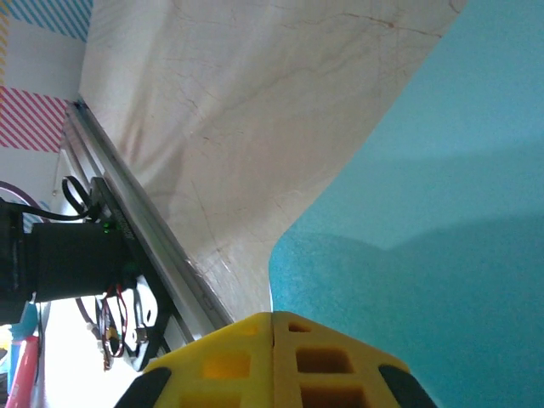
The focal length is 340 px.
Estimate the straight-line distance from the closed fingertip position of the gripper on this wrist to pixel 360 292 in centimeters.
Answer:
4.2

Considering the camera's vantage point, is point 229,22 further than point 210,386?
Yes

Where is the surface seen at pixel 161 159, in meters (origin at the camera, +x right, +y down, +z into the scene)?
(-0.079, -0.034, 0.246)

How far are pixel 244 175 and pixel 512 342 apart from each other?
0.413 ft

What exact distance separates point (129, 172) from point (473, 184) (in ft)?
0.880

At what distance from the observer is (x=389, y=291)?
11.2cm

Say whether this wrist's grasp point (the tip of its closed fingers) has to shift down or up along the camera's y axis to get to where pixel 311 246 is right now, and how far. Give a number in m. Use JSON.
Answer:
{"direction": "up", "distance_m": 0.018}

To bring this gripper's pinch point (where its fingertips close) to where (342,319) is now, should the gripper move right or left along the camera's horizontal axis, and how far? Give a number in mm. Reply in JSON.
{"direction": "right", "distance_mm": 27}

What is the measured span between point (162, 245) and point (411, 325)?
18.2 centimetres

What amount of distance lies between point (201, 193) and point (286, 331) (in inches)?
5.43

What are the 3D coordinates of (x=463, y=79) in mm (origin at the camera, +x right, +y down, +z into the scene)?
(58, -37, 98)

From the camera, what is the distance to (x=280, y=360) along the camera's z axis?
6.5 cm

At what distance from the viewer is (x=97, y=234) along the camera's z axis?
27.0 centimetres

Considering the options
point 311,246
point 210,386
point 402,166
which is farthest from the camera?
point 311,246

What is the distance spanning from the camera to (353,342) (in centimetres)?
7.2

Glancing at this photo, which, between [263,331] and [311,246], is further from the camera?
[311,246]

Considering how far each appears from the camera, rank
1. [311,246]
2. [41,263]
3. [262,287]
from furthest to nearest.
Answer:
1. [41,263]
2. [262,287]
3. [311,246]

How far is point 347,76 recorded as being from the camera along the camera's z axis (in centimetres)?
12.8

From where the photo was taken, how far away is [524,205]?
0.283 feet

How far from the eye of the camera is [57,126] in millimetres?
501

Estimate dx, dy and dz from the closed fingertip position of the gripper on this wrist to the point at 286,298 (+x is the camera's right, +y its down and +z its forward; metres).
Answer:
(0.006, 0.006, 0.055)

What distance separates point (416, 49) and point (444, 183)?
0.045 meters

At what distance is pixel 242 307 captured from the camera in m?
0.170

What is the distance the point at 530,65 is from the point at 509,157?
2.4 cm

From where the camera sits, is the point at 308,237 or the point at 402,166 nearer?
the point at 402,166

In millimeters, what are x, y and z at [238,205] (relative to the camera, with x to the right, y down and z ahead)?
(-16, 0, 176)

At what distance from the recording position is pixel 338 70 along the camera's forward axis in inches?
5.17
